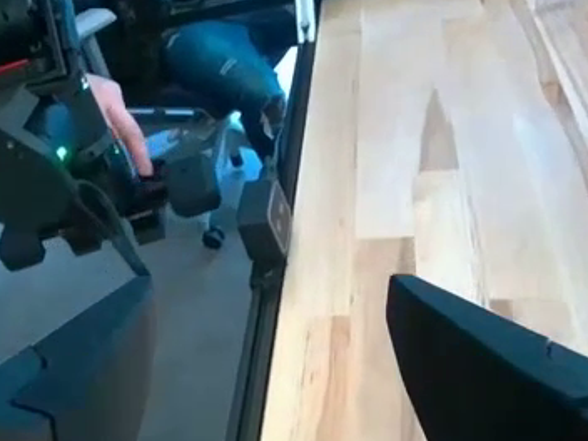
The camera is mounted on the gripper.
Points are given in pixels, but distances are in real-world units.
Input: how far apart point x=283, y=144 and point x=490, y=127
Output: Around 182 millimetres, point to point.
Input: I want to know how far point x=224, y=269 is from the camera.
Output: The camera is 1544 millimetres from point x=224, y=269.
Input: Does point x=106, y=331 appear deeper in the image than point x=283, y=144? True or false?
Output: False
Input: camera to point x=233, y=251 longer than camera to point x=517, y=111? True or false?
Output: True
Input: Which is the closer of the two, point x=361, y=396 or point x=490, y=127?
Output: The nearer one is point x=361, y=396.
